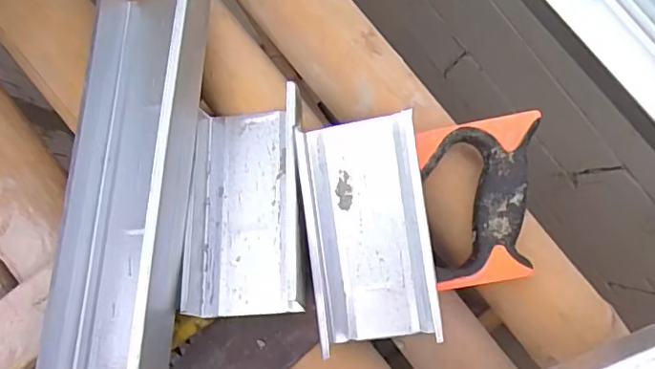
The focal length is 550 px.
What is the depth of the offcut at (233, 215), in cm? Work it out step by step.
Edges: (289, 82), (288, 313)
Real size ≈ 16.1 cm
Size in the image = √((289 − 288)² + (313 − 82)²) = 231 px
Distance from the camera = focal length × real size ÷ size in the image = 550 × 16.1 ÷ 231 = 38.3 cm
